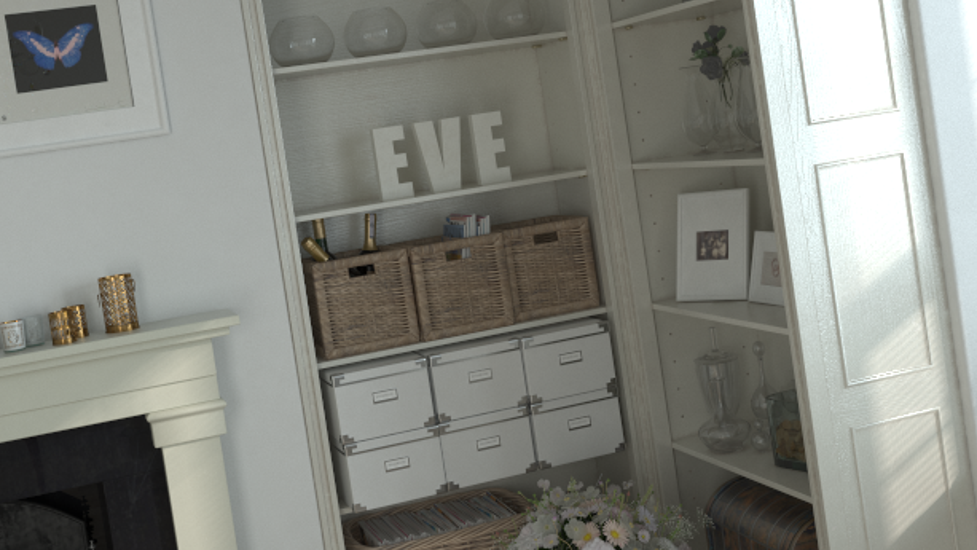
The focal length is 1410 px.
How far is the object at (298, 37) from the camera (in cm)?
400.9
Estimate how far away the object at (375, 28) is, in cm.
407.5
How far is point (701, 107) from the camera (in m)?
3.963
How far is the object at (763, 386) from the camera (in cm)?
400.6
